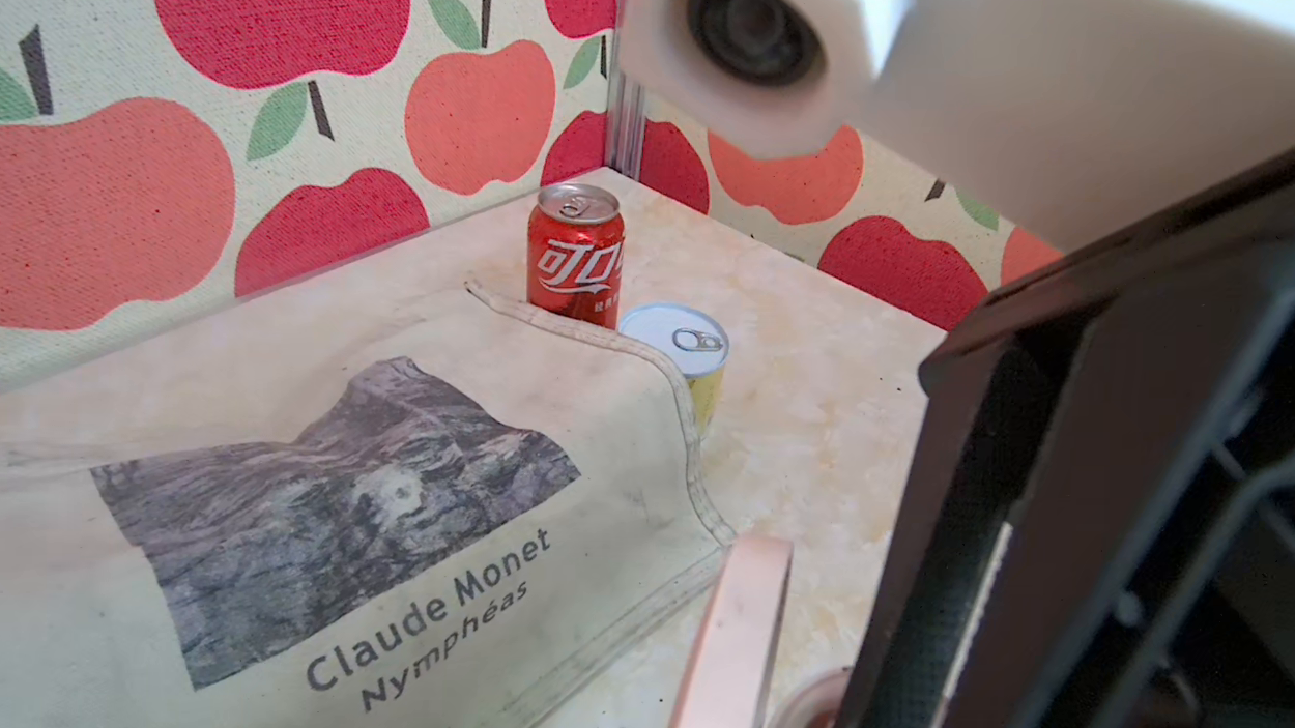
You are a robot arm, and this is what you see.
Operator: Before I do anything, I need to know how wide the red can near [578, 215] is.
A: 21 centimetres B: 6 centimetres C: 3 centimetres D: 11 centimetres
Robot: B
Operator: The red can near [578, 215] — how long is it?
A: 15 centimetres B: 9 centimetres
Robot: B
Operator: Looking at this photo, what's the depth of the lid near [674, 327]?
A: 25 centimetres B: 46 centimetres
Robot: B
